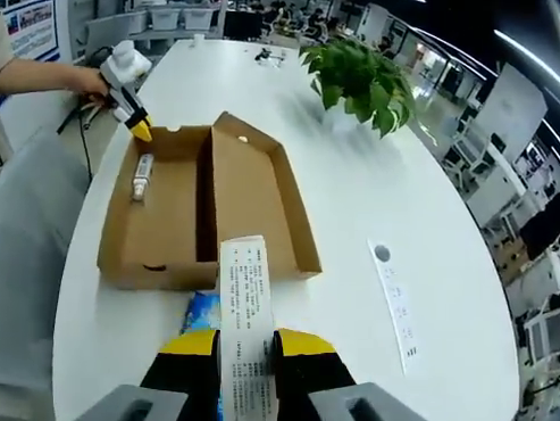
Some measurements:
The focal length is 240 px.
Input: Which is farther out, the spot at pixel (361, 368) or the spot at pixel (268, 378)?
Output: I'd go with the spot at pixel (361, 368).
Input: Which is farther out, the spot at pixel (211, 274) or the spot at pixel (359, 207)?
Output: I'd go with the spot at pixel (359, 207).
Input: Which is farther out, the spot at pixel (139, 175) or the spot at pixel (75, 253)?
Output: I'd go with the spot at pixel (139, 175).
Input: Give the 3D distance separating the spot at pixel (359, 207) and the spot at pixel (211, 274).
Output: roughly 37.6 centimetres
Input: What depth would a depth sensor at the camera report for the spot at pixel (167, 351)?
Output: 7.7 centimetres, roughly.
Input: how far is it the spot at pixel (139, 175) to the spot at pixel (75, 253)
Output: roughly 18.6 centimetres
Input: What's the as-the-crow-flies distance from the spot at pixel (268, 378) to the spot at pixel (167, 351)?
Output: Looks like 4.6 centimetres.
